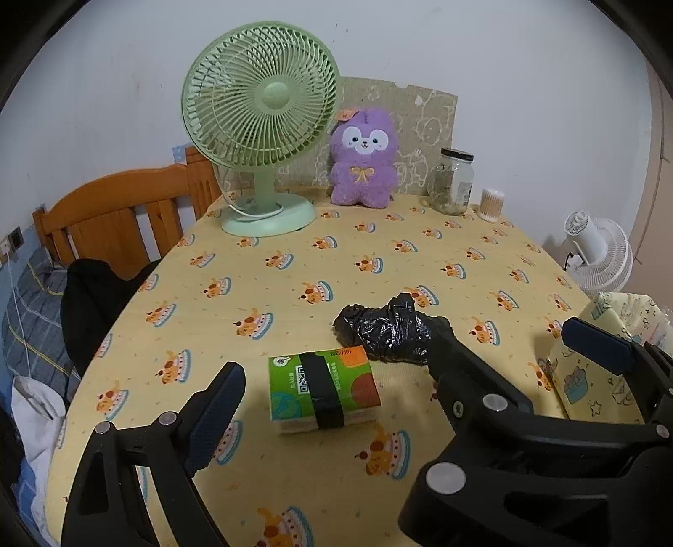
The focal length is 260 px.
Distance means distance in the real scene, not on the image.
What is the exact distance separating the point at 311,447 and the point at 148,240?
75.4 centimetres

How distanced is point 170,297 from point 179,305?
1.00 inches

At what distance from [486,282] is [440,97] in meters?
0.450

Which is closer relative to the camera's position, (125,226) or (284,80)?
(284,80)

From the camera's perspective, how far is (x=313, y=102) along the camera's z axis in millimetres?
272

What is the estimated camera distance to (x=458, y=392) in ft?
0.208

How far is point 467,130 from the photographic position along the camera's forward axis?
0.475m

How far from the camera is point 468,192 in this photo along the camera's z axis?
47.3 centimetres

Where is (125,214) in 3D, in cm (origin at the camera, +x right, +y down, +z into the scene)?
(-61.1, -22.7, 52.7)

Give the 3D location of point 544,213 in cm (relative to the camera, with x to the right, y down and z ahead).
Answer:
(64.4, -25.2, 59.6)

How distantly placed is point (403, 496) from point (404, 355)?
11.0 centimetres

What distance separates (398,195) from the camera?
572 millimetres

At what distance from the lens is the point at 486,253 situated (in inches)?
14.63

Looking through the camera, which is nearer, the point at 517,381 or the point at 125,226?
the point at 517,381

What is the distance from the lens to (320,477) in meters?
0.133

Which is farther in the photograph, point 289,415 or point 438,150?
point 438,150

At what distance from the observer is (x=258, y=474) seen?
5.15 inches

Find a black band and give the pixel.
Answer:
(324, 389)
